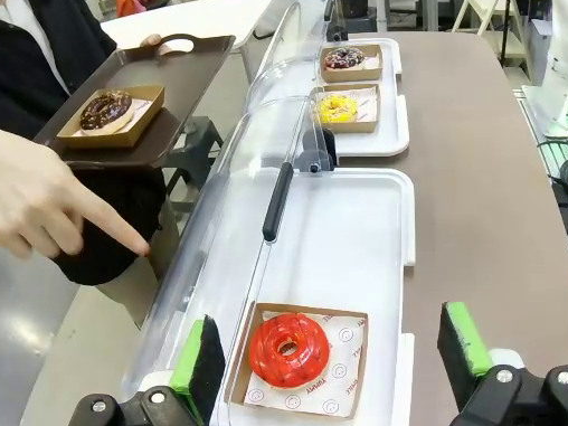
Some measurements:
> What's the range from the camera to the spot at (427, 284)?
51 cm, roughly.
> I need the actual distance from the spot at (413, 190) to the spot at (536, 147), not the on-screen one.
Approximately 27 cm.
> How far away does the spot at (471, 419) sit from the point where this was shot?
7 cm, roughly.
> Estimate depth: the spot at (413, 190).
About 62 cm from the camera.
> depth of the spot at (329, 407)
Estimated at 42 cm.
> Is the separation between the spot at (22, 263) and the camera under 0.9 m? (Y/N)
N
